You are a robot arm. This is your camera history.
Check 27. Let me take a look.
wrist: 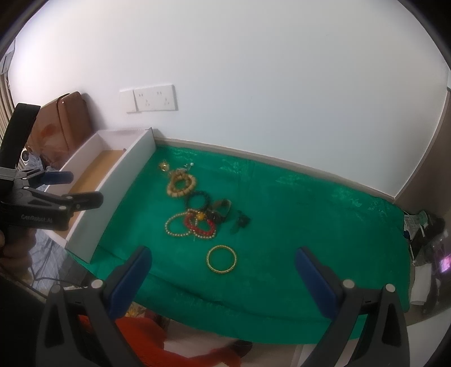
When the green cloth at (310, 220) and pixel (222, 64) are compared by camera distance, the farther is the green cloth at (310, 220).
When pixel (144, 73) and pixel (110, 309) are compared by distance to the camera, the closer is pixel (110, 309).
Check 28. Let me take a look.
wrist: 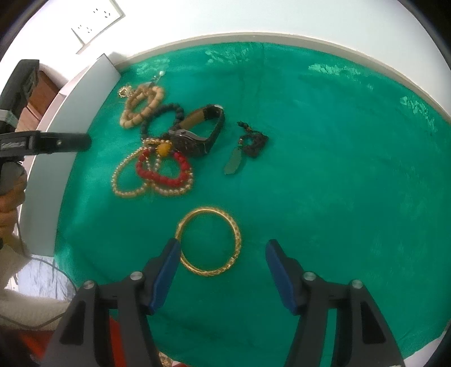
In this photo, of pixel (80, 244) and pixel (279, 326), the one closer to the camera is pixel (279, 326).
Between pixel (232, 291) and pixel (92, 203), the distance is 0.241 meters.
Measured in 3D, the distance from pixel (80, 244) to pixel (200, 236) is 0.217 meters.
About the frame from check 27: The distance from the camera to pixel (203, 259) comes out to 0.370 meters.
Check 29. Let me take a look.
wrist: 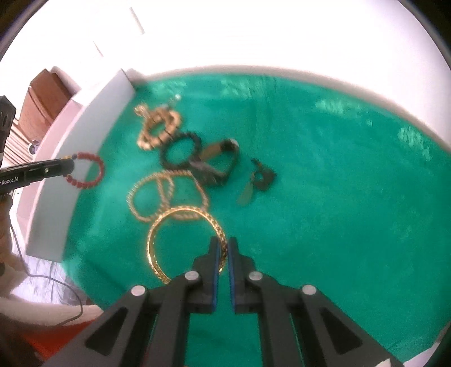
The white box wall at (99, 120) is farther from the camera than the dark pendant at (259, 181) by 0.081 meters.
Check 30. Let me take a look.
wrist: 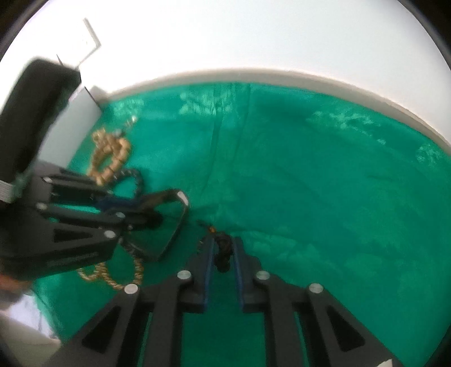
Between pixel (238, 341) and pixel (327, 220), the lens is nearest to pixel (238, 341).
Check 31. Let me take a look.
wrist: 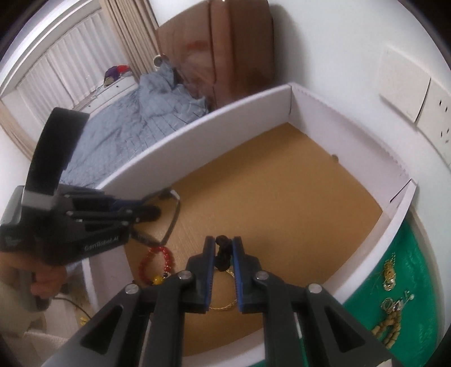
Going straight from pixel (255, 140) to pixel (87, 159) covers 1.283 meters.
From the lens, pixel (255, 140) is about 0.350 meters away.
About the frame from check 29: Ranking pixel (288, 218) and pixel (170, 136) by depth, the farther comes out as pixel (170, 136).
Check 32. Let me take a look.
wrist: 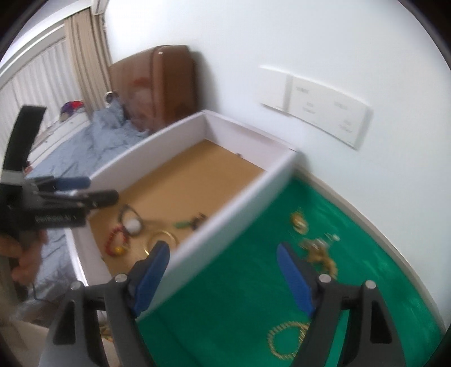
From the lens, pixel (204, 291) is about 0.268 meters away.
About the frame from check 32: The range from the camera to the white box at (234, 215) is 0.259 meters.
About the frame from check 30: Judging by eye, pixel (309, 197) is 0.141 meters from the camera.
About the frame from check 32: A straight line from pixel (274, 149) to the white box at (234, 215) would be 0.210 meters long.
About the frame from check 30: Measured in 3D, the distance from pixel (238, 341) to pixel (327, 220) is 0.123 meters.
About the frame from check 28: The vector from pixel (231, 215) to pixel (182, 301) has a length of 0.105 meters.
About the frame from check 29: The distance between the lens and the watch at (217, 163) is 0.245 meters.
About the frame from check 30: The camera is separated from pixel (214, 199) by 0.158 meters.
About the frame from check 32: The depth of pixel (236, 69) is 0.368 meters.
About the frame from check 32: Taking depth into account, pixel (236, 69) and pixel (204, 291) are 0.508 meters apart.
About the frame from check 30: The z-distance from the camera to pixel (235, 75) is 0.198 meters.
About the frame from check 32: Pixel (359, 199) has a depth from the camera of 0.289 meters.
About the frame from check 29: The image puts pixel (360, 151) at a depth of 0.209 meters.
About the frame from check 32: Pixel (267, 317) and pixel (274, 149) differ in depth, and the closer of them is pixel (267, 317).
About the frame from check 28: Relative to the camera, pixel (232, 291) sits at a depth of 0.148 meters.
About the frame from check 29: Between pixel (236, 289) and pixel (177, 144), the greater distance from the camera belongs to pixel (177, 144).
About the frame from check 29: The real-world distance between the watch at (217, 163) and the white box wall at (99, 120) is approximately 0.318 meters.
